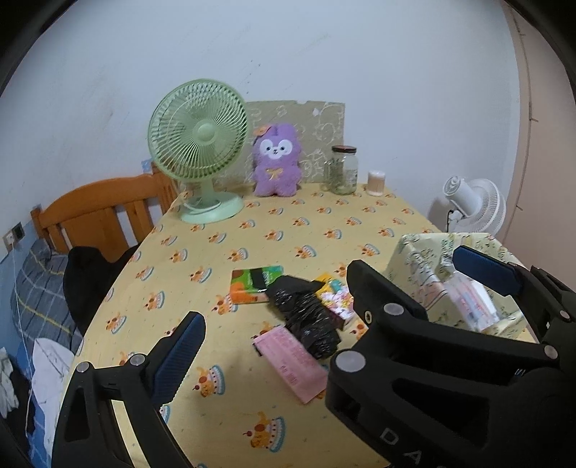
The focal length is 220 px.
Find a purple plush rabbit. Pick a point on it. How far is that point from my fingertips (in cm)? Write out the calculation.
Where the fingertips would meet: pixel (290, 309), depth: about 13.1 cm
Purple plush rabbit: pixel (277, 148), depth: about 57.2 cm
Forward = object depth - fingertip depth = 57.2 - 13.1 = 44.1 cm
Right of the fingertips: about -3.8 cm
Down from the fingertips: about -32.2 cm
Total distance = sqrt(forward^2 + right^2 + down^2) = sqrt(44.1^2 + (-3.8)^2 + (-32.2)^2) = 54.7 cm
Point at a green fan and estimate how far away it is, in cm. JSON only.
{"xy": [198, 125], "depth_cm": 34.2}
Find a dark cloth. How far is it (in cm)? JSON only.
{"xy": [100, 272], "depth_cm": 58.4}
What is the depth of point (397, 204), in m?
0.582
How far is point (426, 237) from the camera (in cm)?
24.2
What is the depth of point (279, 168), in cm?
58.0
